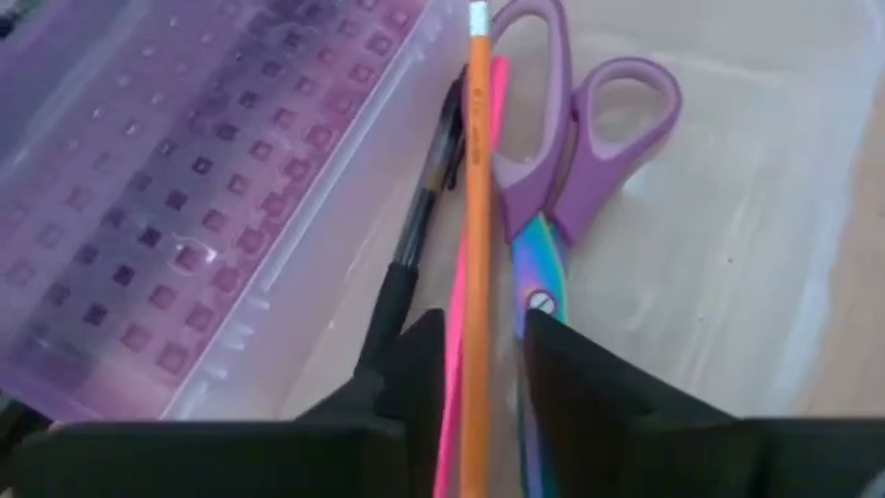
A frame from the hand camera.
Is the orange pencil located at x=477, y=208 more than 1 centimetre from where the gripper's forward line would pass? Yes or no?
Yes
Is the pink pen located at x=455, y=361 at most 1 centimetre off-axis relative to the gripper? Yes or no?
No
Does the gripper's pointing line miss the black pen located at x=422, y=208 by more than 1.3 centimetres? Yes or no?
Yes
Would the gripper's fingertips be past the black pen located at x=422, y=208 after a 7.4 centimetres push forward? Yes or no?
Yes
